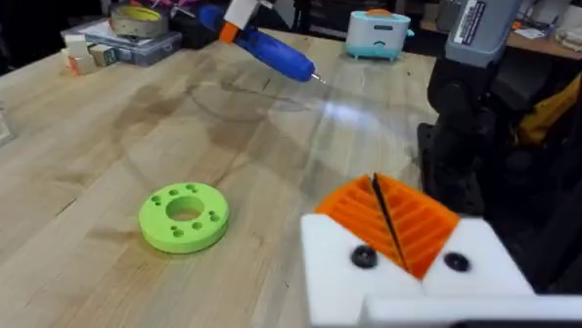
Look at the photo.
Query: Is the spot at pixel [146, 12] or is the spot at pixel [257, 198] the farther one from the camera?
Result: spot at pixel [146, 12]
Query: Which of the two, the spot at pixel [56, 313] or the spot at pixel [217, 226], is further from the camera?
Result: spot at pixel [217, 226]
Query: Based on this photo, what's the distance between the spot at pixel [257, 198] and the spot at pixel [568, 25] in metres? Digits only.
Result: 2.050
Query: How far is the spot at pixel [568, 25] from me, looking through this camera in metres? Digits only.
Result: 1.752
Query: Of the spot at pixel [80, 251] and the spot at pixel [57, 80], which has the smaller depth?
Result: spot at pixel [80, 251]
